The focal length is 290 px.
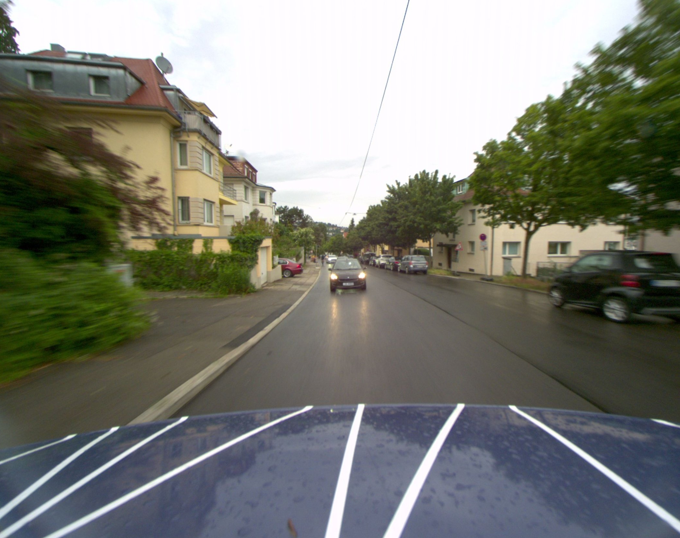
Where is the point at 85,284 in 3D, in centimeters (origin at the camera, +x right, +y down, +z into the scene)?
(-406, 24, 508)

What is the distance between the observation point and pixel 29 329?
4.34m

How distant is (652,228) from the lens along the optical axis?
280 inches

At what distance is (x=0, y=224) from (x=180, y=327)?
3436 mm

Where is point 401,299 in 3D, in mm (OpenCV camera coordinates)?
(2316, 1110, 10781)

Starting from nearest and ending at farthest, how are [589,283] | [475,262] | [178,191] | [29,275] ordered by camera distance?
[29,275] < [589,283] < [178,191] < [475,262]

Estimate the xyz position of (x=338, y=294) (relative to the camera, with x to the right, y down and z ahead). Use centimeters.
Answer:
(1, 112, 1304)

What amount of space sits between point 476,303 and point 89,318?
31.6ft

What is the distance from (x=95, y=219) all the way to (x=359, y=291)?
935cm

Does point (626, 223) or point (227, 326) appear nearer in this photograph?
point (227, 326)

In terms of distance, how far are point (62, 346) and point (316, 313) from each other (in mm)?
5424

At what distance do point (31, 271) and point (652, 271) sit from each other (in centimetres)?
1162

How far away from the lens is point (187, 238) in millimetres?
16820

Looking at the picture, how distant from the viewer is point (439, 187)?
26.2 m

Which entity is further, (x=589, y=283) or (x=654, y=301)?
(x=589, y=283)

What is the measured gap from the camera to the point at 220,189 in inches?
933

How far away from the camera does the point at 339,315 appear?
8338mm

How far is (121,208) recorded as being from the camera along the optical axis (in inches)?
272

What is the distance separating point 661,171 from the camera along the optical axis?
6.11 meters

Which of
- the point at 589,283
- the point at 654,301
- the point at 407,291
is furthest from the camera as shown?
the point at 407,291

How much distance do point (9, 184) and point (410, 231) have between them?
84.2 feet

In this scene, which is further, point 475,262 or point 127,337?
point 475,262

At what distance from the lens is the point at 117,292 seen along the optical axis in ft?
16.9
